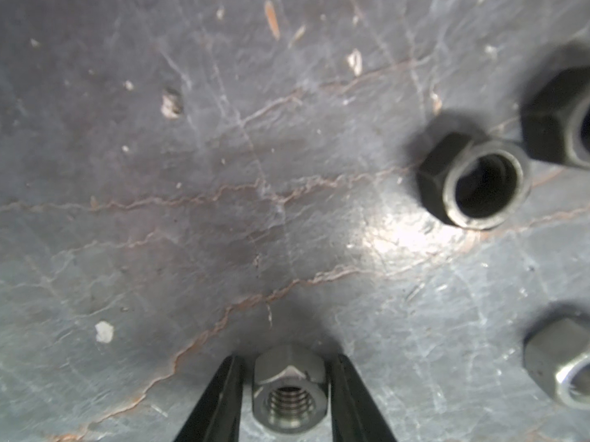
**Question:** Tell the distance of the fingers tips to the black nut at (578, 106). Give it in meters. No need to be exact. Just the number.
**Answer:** 0.10

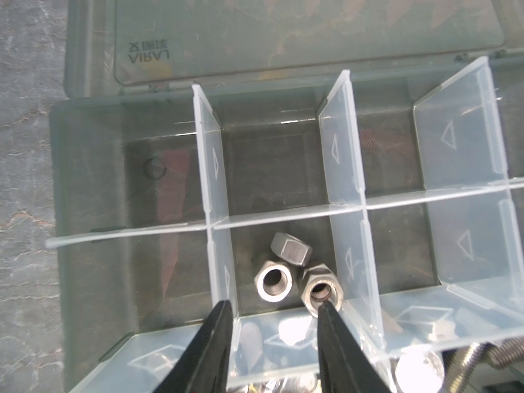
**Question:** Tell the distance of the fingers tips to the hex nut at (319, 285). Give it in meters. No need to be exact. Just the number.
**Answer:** 0.05

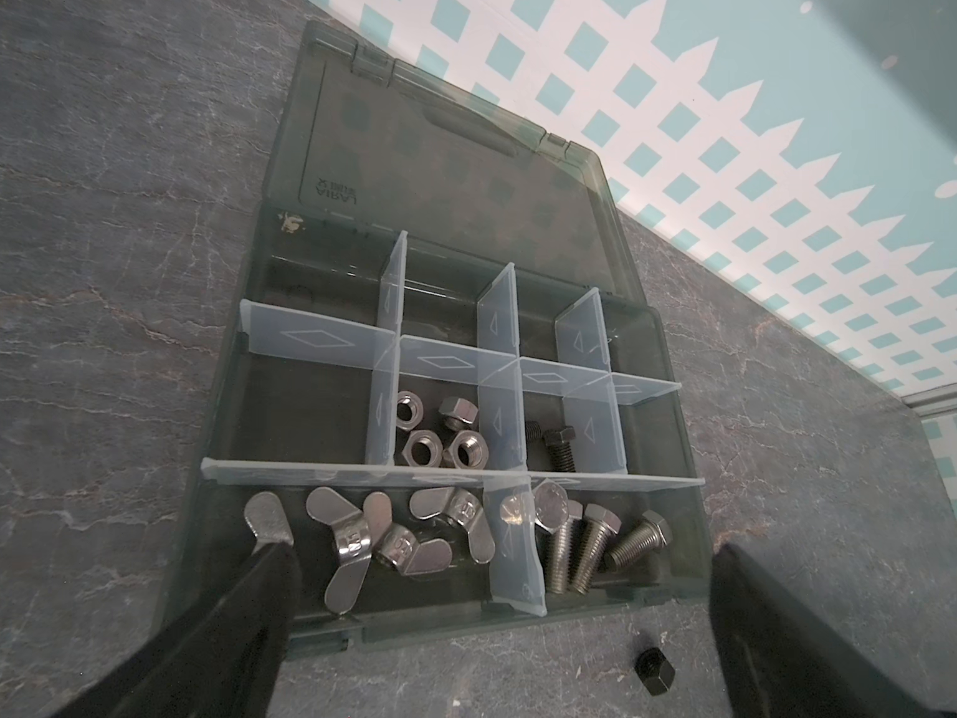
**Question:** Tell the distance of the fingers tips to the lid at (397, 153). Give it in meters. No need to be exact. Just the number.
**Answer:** 0.31

